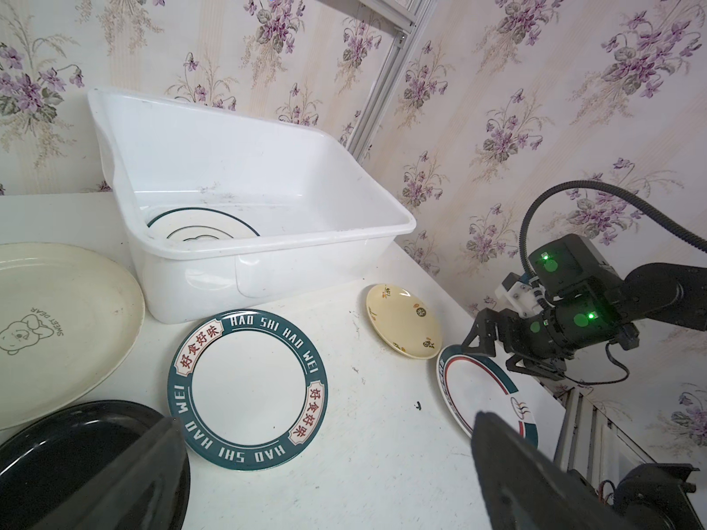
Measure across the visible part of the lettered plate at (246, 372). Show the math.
Actual size ≈ 17.7 cm
Edges: (210, 317), (285, 461)
Size in the image = √((285 - 210)² + (461 - 317)²) = 162 px
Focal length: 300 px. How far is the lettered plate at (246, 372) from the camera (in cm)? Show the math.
Distance = focal length × actual size / size in the image = 300 × 17.7 / 162 = 32.8 cm
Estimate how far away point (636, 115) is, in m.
0.502
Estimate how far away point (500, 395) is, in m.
0.518
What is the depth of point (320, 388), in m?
0.372
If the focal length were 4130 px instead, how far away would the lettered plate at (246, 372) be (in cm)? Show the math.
Distance = focal length × actual size / size in the image = 4130 × 17.7 / 162 = 451.2 cm
